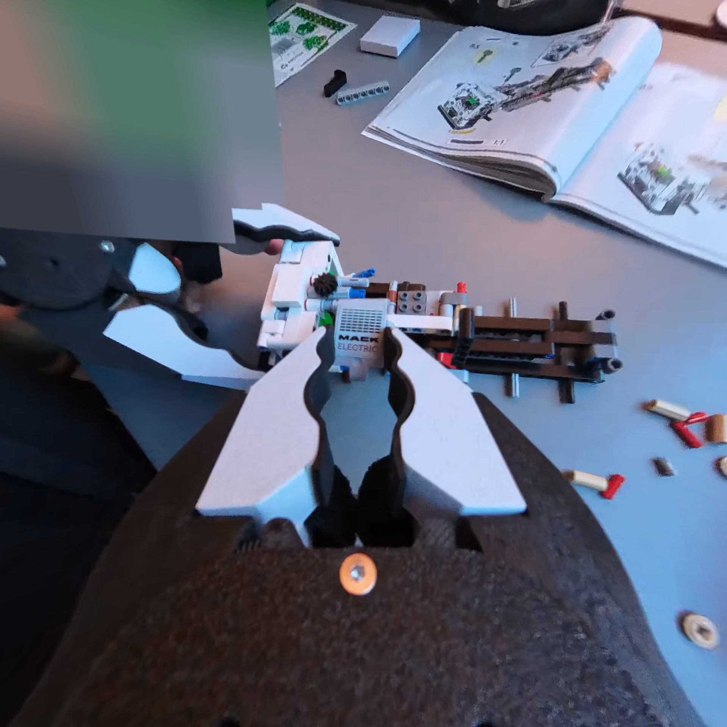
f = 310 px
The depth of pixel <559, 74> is 0.259 m.
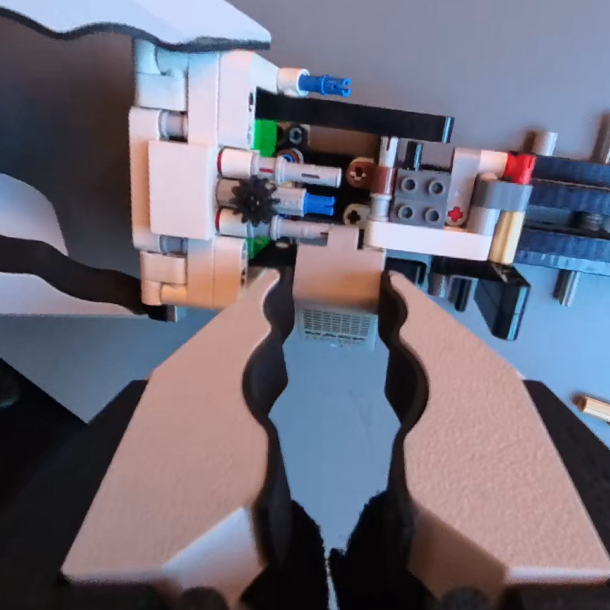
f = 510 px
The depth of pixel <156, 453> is 0.080 m.
